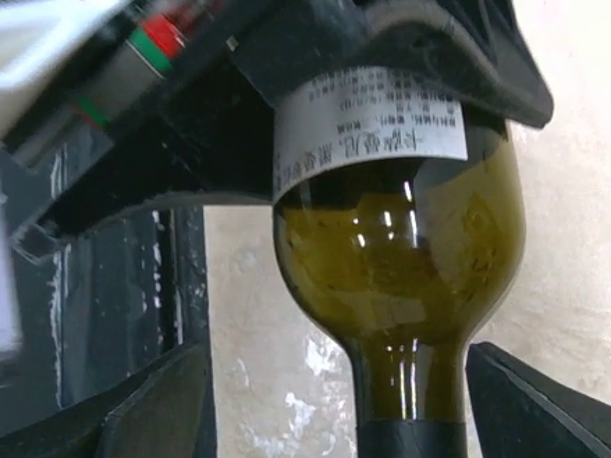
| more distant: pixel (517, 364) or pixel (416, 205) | pixel (416, 205) |
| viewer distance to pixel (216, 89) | 19.7 cm |
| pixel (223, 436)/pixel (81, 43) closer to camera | pixel (81, 43) |
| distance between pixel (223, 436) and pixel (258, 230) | 10.4 cm |
